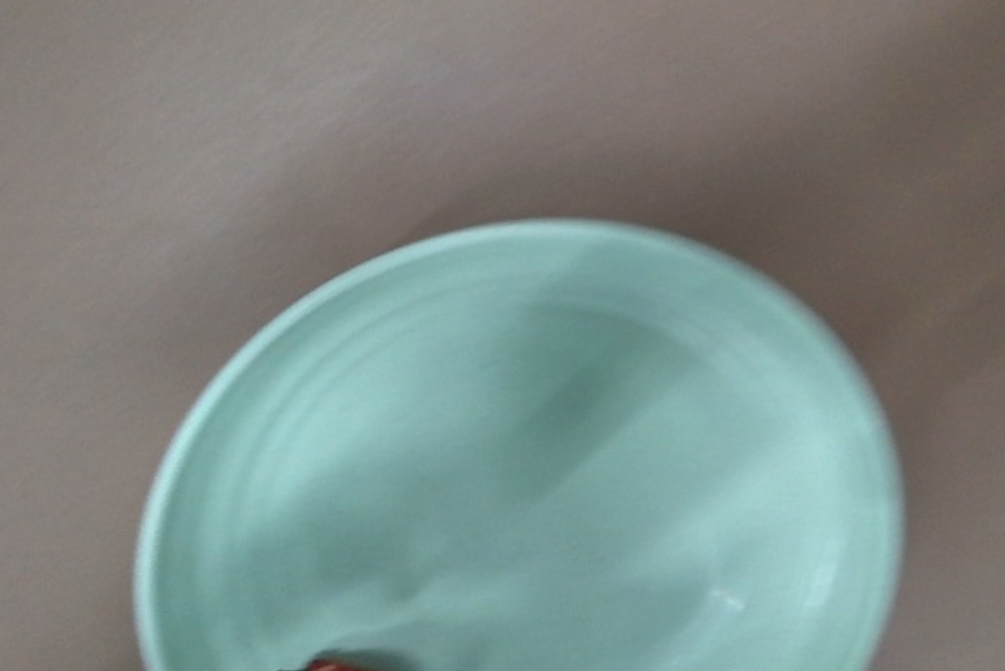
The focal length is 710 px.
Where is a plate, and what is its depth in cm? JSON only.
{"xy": [580, 415], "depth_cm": 19.3}
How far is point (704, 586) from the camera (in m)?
0.215
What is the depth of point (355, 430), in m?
0.182
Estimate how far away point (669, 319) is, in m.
0.183
